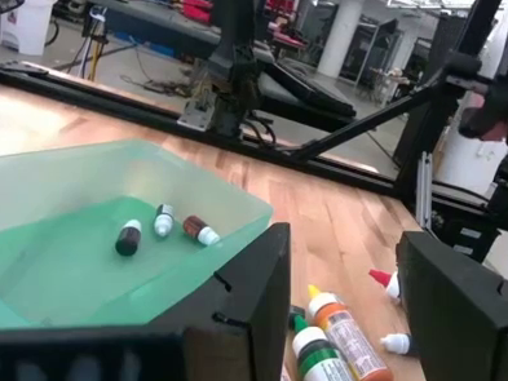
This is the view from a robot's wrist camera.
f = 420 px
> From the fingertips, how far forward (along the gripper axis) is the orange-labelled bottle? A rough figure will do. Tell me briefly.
Approx. 18 cm.
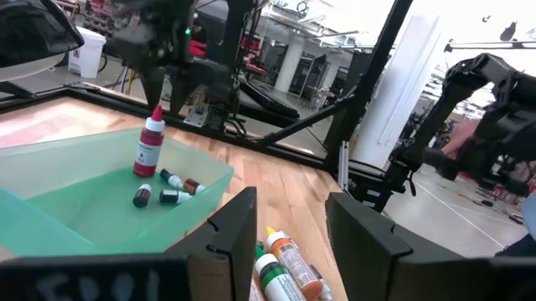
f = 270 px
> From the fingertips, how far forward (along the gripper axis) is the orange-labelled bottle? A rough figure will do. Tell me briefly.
Approx. 18 cm.
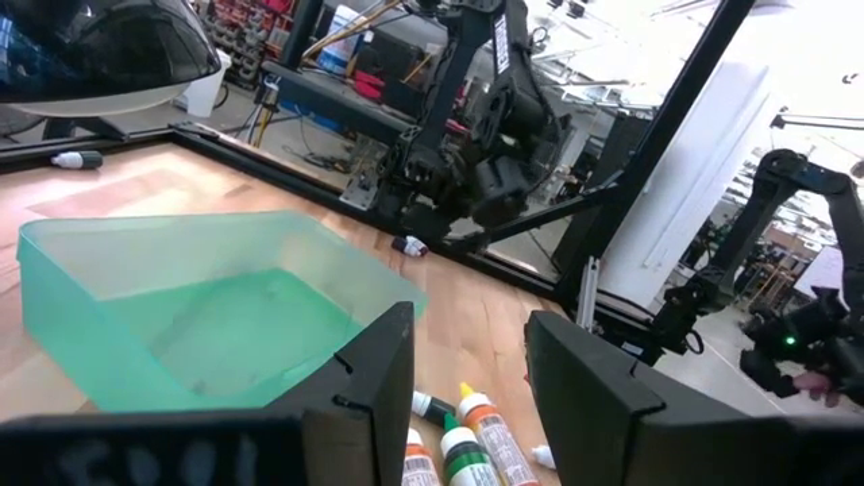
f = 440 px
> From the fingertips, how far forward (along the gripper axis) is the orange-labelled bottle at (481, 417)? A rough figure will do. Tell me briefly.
Approx. 17 cm.
